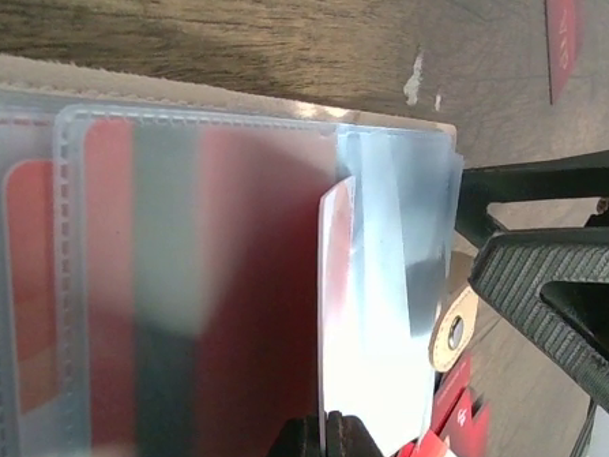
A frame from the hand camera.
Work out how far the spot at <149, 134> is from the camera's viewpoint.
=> about 8 centimeters
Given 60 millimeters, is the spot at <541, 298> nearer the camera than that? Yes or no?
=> no
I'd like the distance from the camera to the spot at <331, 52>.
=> about 12 centimeters
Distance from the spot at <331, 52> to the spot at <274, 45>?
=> about 2 centimeters
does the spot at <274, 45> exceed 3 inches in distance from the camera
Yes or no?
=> yes
